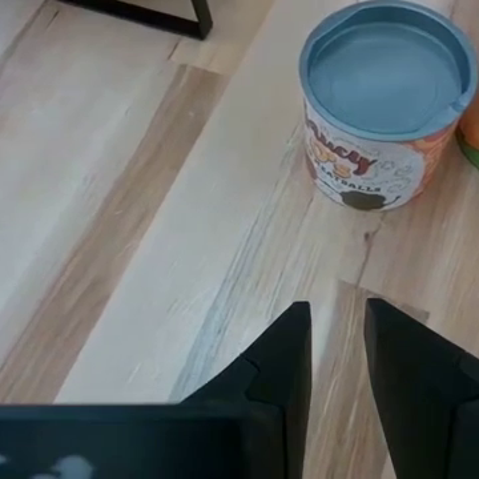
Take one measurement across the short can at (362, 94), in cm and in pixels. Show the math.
Real size: about 6.0 cm
Opposite edges: (300, 63), (448, 138)
Size in pixels = sqrt((448 - 300)^2 + (138 - 63)^2) = 166 px
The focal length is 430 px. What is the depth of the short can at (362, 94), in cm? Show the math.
Depth = focal length * real size / size in pixels = 430 * 6.0 / 166 = 15.5 cm
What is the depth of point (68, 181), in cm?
21.2
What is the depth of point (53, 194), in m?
0.210
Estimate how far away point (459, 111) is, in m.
0.148
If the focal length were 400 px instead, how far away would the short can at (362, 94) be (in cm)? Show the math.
Depth = focal length * real size / size in pixels = 400 * 6.0 / 166 = 14.5 cm
